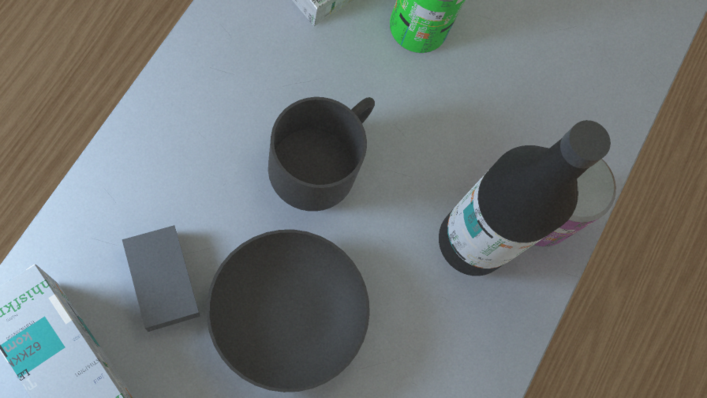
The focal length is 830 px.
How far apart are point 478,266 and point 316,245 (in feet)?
0.527

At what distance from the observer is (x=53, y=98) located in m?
1.821

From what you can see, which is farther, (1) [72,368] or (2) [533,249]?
(2) [533,249]

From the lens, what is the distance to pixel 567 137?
0.576m

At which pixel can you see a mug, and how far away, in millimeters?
(317, 152), 861 millimeters

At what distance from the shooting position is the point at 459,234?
2.562 ft

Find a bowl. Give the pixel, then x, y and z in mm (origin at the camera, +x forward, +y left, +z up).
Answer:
(287, 310), at (811, 65, -110)

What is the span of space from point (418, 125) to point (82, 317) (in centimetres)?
39.3

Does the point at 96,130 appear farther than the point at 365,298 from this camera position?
Yes

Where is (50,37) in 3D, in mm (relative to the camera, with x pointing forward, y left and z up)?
(1859, 683, 363)

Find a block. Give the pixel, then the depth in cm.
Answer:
(160,278), 78.1 cm

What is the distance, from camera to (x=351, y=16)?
91.5cm

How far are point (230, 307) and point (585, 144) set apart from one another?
0.386 metres

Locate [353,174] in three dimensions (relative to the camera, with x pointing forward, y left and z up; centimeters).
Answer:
(77.6, 0.0, 2.3)

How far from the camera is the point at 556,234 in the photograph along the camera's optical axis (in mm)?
813

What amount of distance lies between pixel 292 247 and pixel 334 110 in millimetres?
141

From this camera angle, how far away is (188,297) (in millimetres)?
780

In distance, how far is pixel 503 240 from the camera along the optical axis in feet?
2.334

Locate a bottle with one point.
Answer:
(520,200)

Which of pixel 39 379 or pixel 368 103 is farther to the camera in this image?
pixel 368 103

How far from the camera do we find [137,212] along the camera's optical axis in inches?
32.41
